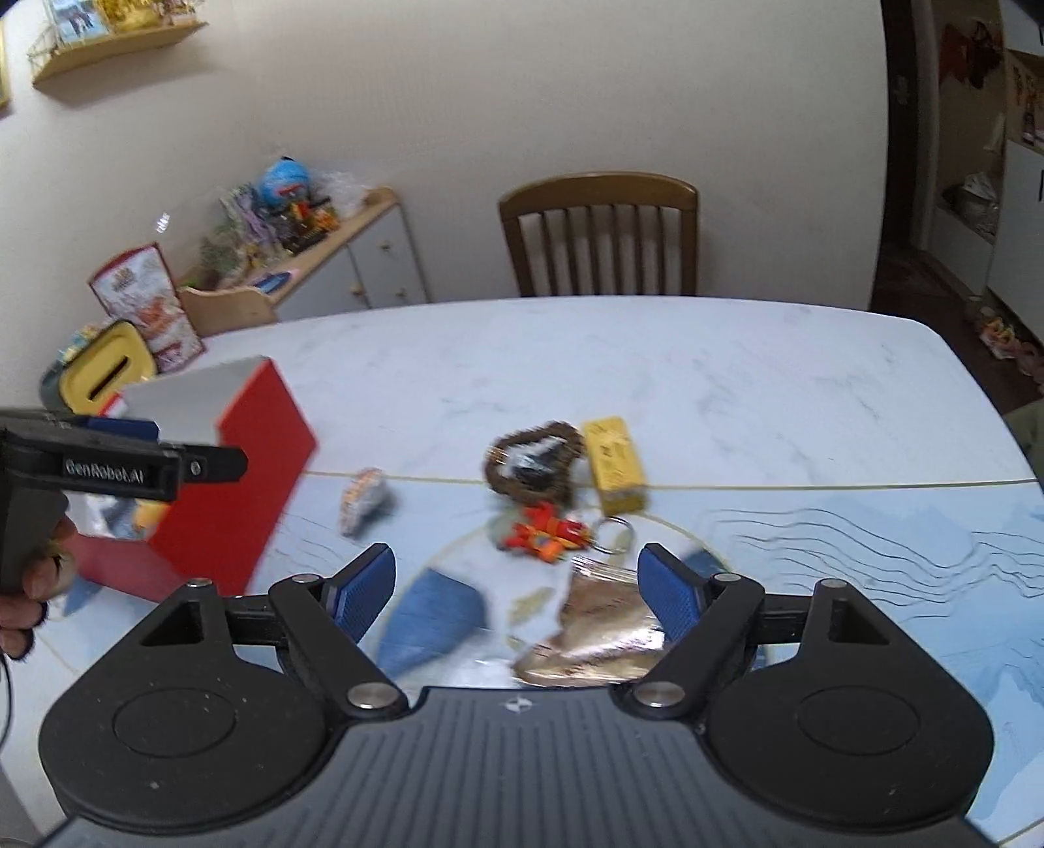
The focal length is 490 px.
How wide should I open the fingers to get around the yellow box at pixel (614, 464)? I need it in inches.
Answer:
1.4
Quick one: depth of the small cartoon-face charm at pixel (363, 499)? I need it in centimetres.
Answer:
35.0
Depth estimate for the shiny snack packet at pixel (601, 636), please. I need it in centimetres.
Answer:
23.4
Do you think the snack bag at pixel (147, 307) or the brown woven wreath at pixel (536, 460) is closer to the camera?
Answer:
brown woven wreath
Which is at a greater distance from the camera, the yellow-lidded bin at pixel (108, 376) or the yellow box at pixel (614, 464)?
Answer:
yellow-lidded bin
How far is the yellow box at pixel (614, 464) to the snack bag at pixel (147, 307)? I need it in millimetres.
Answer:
765
